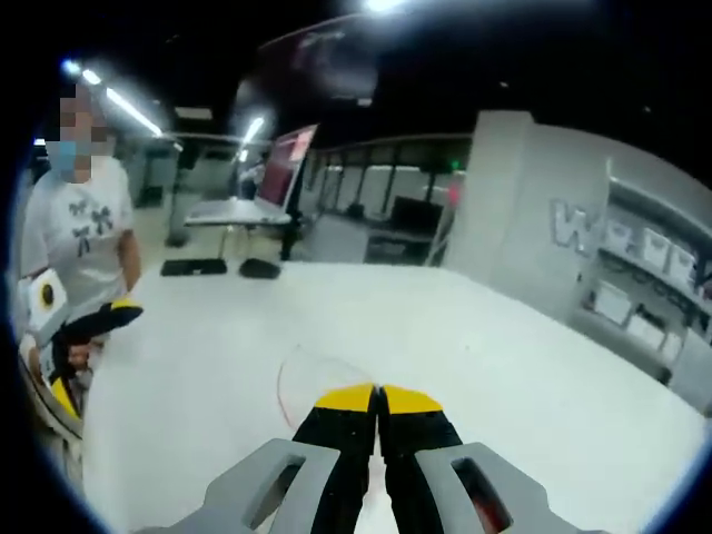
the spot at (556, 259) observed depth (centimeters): 191.4
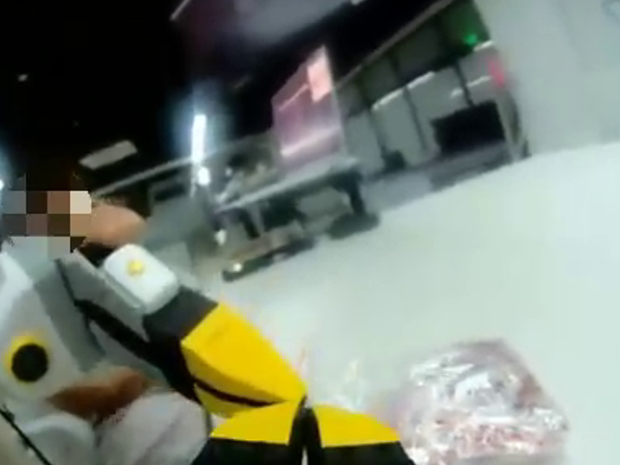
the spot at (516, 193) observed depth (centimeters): 53.2
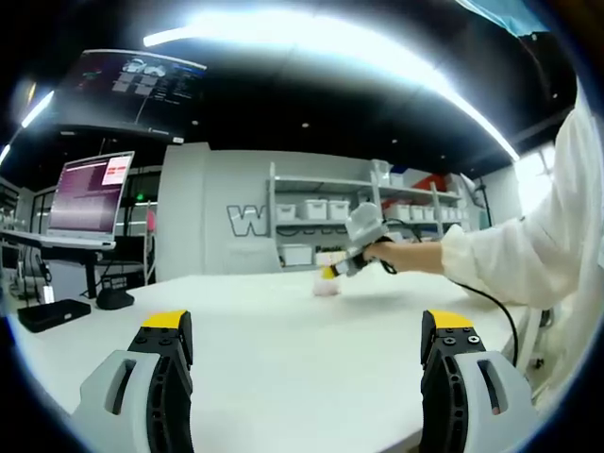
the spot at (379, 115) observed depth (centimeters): 262.4
